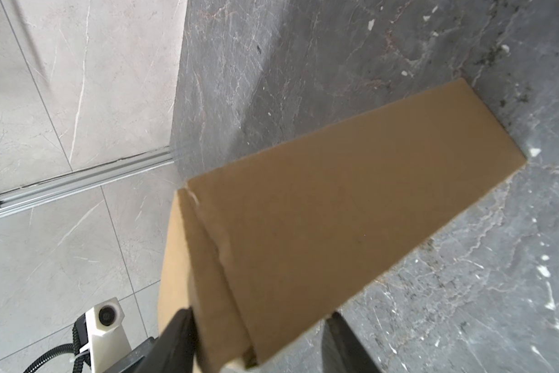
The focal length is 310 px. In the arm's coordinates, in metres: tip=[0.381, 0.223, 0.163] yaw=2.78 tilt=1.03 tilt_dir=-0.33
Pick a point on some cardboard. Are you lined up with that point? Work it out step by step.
Cardboard: pixel (289, 225)
Going straight down, the gripper lands at: (496, 176)
Offset right in the picture ≈ -0.005 m
Offset up in the picture ≈ 0.026 m (as if seen from straight overhead; perspective puts the point's pixel below the landing spot)
Picture right, in the arm's axes = (cos(yaw), sin(yaw)) = (cos(2.78), sin(2.78)) = (-0.935, 0.354)
Picture up, in the arm's axes = (-sin(yaw), cos(yaw)) = (-0.354, -0.935)
Move = offset right · picture right + offset up · picture up = -0.005 · (-0.935, 0.354) + 0.026 · (-0.354, -0.935) = (-0.005, -0.026) m
Target = tip + move = (0.381, 0.223) + (-0.005, -0.026) = (0.376, 0.197) m
Distance to move = √((-0.005)² + (-0.026)²) = 0.026 m
Lined up (within 0.02 m)? 0.026 ≥ 0.02, so no
